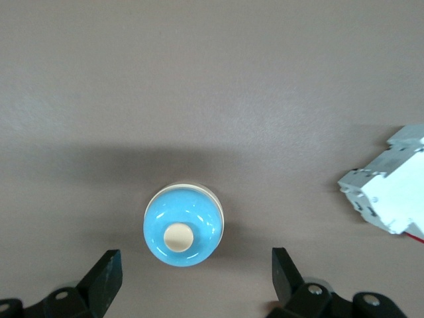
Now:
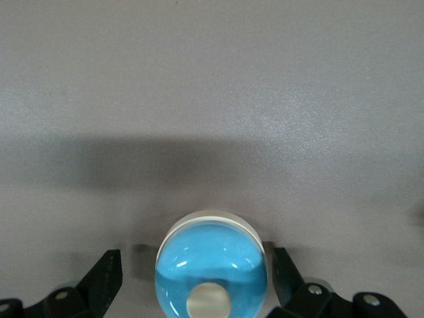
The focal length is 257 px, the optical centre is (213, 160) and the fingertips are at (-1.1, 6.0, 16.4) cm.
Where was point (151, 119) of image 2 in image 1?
[144, 126]
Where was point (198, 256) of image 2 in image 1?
[173, 208]
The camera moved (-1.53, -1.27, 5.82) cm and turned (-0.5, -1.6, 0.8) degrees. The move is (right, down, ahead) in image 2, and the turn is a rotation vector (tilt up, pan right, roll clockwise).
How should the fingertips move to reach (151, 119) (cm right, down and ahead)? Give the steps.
In image 1: (144, 126)
Lens distortion: small
Without the rotation = (144, 126) rotated by (0.5, 1.6, -0.8) degrees = (151, 125)
Shift in y = 125 − 119 = 6 px, too small to triangulate
Depth ≈ 14.7 cm
Right of the camera = (x − centre x) × depth ÷ focal length = (151 − 213) × 14.7 ÷ 257 = -3.5 cm
Down from the camera = (y − centre y) × depth ÷ focal length = (119 − 160) × 14.7 ÷ 257 = -2.3 cm
From the fingertips = (right, down, depth) − fingertips = (-3.5, -2.3, 14.7) − (-1.1, 6.0, 16.4) = (-2.4, -8.3, -1.7) cm
Is that point where the fingertips would close? no
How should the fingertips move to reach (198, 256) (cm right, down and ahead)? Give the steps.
In image 1: (173, 208)
Lens distortion: small
Without the rotation = (173, 208) rotated by (0.5, 1.6, -0.8) degrees = (181, 206)
Shift in y = 206 − 256 = -50 px
Pixels from centre = 206 − 160 = 46 px
Depth = (focal length × move down − pixels from centre × move ahead) ÷ shift = (257 × (-1.27) − 46 × 5.82) ÷ (-50) = (-326.39 − 267.72) ÷ (-50) = -594.11 ÷ (-50) = 11.9 cm
Right of the camera = (x − centre x) × depth ÷ focal length = (198 − 213) × 11.9 ÷ 257 = -0.7 cm
Down from the camera = (y − centre y) × depth ÷ focal length = (256 − 160) × 11.9 ÷ 257 = 4.4 cm
From the fingertips = (right, down, depth) − fingertips = (-0.7, 4.4, 11.9) − (-1.1, 6.0, 16.4) = (0.4, -1.6, -4.5) cm
Is that point where the fingertips would close? no
